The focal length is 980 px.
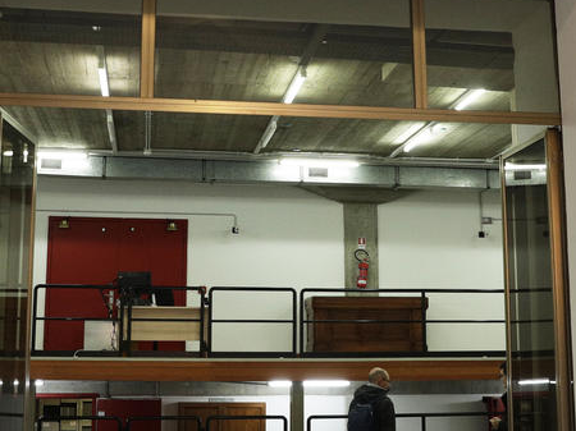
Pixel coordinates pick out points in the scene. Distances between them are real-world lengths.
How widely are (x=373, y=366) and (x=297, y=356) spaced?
99 cm

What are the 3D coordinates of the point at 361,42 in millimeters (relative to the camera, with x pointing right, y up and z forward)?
(380, 893, 5043)

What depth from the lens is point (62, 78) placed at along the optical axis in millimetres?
4668

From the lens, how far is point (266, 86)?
490cm

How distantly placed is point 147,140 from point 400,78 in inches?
396

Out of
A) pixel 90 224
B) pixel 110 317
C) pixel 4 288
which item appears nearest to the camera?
pixel 4 288

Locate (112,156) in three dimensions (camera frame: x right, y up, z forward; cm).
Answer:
(-282, 95, 1570)

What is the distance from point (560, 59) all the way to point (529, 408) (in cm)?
190

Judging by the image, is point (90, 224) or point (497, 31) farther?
point (90, 224)

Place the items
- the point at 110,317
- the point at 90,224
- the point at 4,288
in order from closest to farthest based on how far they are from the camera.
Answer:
the point at 4,288 → the point at 110,317 → the point at 90,224

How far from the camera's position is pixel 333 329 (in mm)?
14069

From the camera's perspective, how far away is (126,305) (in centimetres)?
1275

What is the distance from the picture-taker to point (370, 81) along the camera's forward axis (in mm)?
5005

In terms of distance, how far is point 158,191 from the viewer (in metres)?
16.5

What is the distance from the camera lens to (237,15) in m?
4.94

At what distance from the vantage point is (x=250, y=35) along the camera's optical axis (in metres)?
4.96

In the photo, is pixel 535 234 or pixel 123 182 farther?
pixel 123 182

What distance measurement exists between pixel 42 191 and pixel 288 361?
564 cm

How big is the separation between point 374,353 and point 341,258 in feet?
11.2

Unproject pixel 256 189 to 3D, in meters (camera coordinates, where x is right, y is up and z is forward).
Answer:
(-0.53, 0.44, 16.66)

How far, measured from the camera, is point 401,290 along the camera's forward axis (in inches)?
582

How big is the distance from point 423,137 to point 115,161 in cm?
491

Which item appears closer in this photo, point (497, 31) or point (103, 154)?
point (497, 31)
